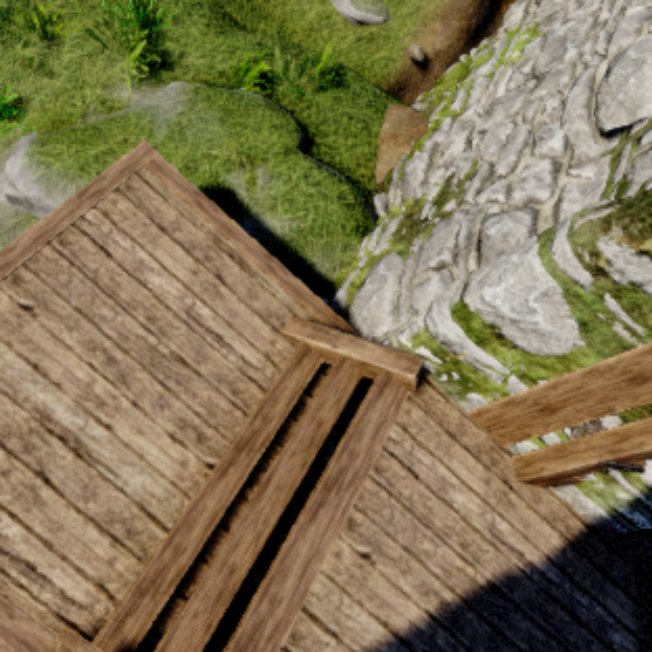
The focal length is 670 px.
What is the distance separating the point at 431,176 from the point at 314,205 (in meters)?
1.24

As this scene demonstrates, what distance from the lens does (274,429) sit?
504 cm

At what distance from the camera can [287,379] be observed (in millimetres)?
5215

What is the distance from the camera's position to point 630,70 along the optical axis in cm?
488

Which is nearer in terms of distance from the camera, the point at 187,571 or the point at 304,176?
the point at 187,571

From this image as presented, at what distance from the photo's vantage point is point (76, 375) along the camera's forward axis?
4606 millimetres

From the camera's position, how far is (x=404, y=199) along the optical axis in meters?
6.94

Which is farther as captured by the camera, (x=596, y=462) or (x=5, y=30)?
(x=5, y=30)

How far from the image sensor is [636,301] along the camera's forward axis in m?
3.86

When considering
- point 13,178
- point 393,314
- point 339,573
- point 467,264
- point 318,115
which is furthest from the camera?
point 318,115

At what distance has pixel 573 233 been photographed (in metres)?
3.84

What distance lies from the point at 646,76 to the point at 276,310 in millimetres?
3416

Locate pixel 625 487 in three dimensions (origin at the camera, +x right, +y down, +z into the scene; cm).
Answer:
(221, 114, 514)

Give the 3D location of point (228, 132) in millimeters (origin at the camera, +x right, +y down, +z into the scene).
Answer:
(-1019, -2046, 6801)

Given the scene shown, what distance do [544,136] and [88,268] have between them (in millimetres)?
3768

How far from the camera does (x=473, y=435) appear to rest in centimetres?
539

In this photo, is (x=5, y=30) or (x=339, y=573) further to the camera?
(x=5, y=30)

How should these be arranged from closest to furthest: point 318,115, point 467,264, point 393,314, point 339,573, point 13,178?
point 339,573 → point 467,264 → point 393,314 → point 13,178 → point 318,115

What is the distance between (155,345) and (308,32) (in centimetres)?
527

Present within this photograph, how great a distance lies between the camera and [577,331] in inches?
167

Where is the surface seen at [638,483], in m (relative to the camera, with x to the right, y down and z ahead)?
(2.26, 1.09, 5.04)

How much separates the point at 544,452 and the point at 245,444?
2.21 m

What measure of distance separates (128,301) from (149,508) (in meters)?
1.38
